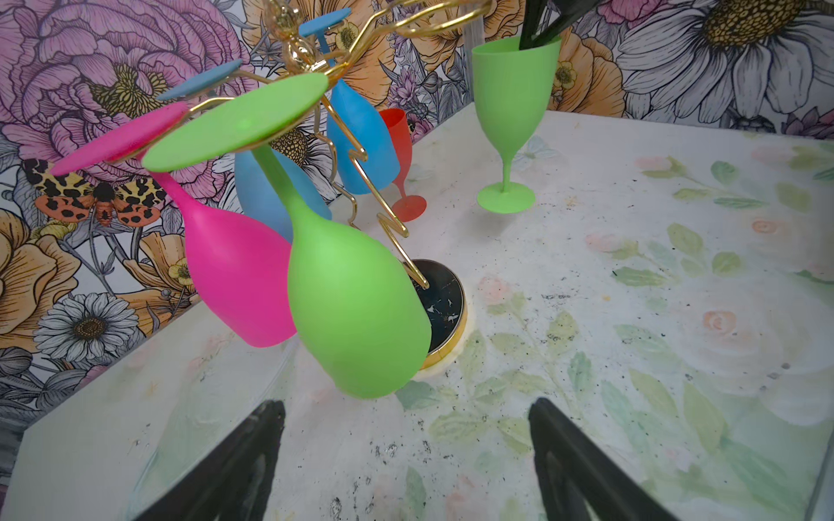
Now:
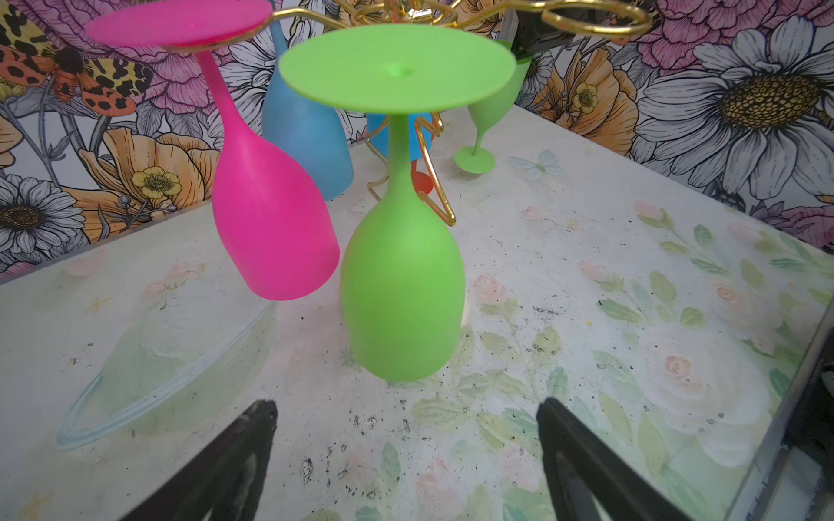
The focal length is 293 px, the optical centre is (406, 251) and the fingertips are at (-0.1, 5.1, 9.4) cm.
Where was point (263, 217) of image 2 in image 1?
[229, 275]
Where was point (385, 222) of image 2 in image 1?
[299, 250]
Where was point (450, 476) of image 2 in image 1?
[477, 492]
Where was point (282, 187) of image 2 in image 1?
[240, 245]
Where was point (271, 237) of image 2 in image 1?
[241, 290]
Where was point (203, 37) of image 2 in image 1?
[125, 146]
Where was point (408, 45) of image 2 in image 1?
[257, 101]
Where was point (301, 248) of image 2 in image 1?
[273, 293]
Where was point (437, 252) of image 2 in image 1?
[362, 259]
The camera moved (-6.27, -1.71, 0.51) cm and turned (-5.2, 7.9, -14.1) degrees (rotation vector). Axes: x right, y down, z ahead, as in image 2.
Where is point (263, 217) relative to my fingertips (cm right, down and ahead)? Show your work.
Same point in image 1: (229, 275)
Lens distortion: small
With the camera's turn undone = (229, 275) rotated by (5.2, -7.9, 14.1) degrees = (171, 196)
Parallax in x = 171 - 263 = -92 px
Pixels from centre = 171 - 406 = -235 px
Depth = (focal length * move right - pixels from centre * move ahead) / parallax = (293 * (-6.27) - (-235) * 0.51) / (-92) = (-1837.11 - (-119.85)) / (-92) = -1717.26 / (-92) = 18.7 cm
Right of the camera ≈ -9.1 cm
Down from the camera ≈ -2.0 cm
From the fingertips = (right, down, depth) - fingertips = (-9.1, -2.0, 18.7) - (-0.1, 5.1, 9.4) = (-9.0, -7.1, 9.3) cm
If I closed now, would that point be between the fingertips? no
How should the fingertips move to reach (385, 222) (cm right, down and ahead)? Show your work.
Same point in image 1: (299, 250)
Lens distortion: small
With the camera's turn undone = (299, 250) rotated by (5.2, -7.9, 14.1) degrees = (257, 189)
Parallax in x = 257 - 385 = -128 px
Pixels from centre = 257 - 406 = -149 px
Depth = (focal length * move right - pixels from centre * move ahead) / parallax = (293 * (-6.27) - (-149) * 0.51) / (-128) = (-1837.11 - (-75.99)) / (-128) = -1761.12 / (-128) = 13.8 cm
Right of the camera ≈ -1.0 cm
Down from the camera ≈ -1.2 cm
From the fingertips = (right, down, depth) - fingertips = (-1.0, -1.2, 13.8) - (-0.1, 5.1, 9.4) = (-0.9, -6.3, 4.4) cm
If I closed now, would that point be between the fingertips? no
